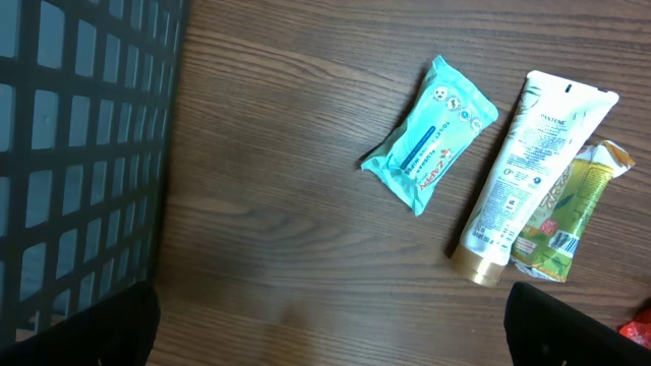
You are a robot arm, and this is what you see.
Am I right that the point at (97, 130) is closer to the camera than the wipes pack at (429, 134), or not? yep
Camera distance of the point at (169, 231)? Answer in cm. roughly 35.3 centimeters
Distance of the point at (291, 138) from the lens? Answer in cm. roughly 33.8 centimeters
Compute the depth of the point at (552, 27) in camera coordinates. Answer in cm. roughly 32.2 centimeters
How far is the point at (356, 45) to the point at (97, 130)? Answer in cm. roughly 23.6 centimeters
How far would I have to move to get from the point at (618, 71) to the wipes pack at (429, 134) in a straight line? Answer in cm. roughly 21.1 centimeters
